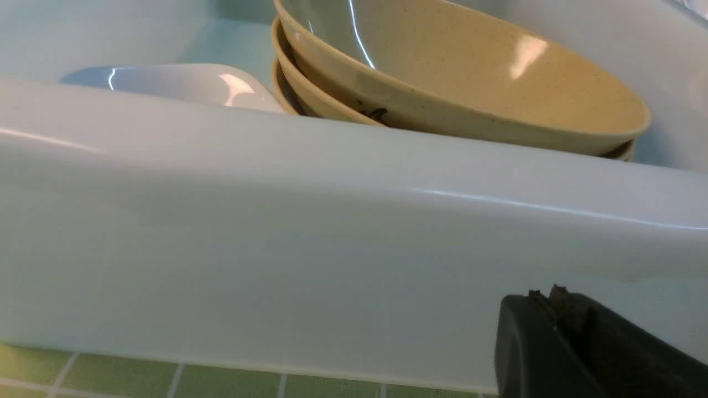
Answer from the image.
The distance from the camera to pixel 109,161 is 12.8 centimetres.
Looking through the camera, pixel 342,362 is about 22.1 centimetres away.
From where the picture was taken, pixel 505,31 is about 38.4 centimetres away.
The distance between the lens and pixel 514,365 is 10.1 centimetres.
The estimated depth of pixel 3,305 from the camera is 20.2 centimetres.
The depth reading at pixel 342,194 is 13.1 centimetres.
